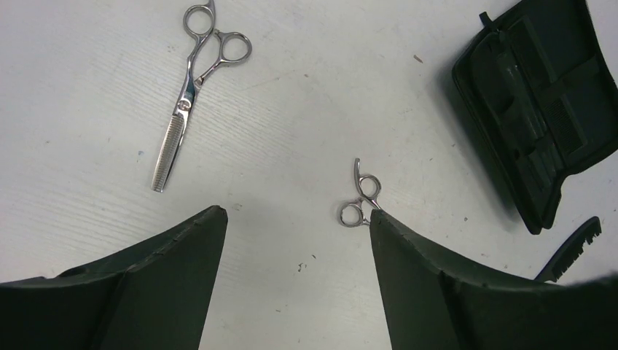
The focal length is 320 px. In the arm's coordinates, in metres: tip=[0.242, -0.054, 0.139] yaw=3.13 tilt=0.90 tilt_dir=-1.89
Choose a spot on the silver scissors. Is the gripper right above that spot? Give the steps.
Silver scissors: at (192, 85)
Spot straight below the gripper: (248, 191)
Offset right in the picture ~ -0.046 m
Offset up in the picture ~ 0.085 m
Picture right, in the arm's axes = (cos(yaw), sin(yaw)) = (cos(3.13), sin(3.13)) = (-1.000, 0.012)
Picture up, in the arm's axes = (-sin(yaw), cos(yaw)) = (-0.012, -1.000)
Move = offset right * picture right + offset up * picture up = -0.046 * (-1.000, 0.012) + 0.085 * (-0.012, -1.000) = (0.045, -0.086) m
New position = tip + move = (0.242, -0.054) + (0.045, -0.086) = (0.287, -0.140) m
Length of the move = sqrt(0.045**2 + (-0.086)**2) = 0.097 m
Lined up (within 0.02 m)? 0.097 >= 0.02, so no
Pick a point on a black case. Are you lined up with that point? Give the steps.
Black case: at (533, 79)
Spot straight below the gripper: (248, 191)
Offset right in the picture ~ 0.322 m
Offset up in the picture ~ 0.124 m
Picture right, in the arm's axes = (cos(yaw), sin(yaw)) = (cos(3.13), sin(3.13)) = (-1.000, 0.012)
Picture up, in the arm's axes = (-sin(yaw), cos(yaw)) = (-0.012, -1.000)
Move = offset right * picture right + offset up * picture up = 0.322 * (-1.000, 0.012) + 0.124 * (-0.012, -1.000) = (-0.323, -0.120) m
New position = tip + move = (0.242, -0.054) + (-0.323, -0.120) = (-0.081, -0.174) m
Length of the move = sqrt((-0.323)**2 + (-0.120)**2) = 0.345 m
Lined up (within 0.02 m)? 0.345 >= 0.02, so no
